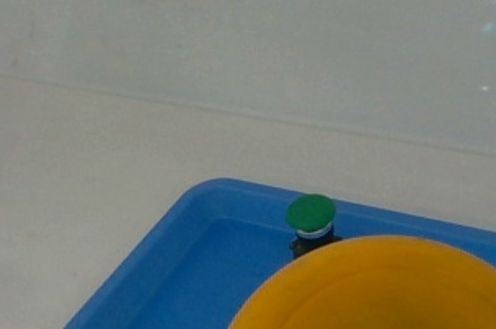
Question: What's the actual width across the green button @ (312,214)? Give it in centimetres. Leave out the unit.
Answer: 3.5

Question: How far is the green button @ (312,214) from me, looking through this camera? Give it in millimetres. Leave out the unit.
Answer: 481

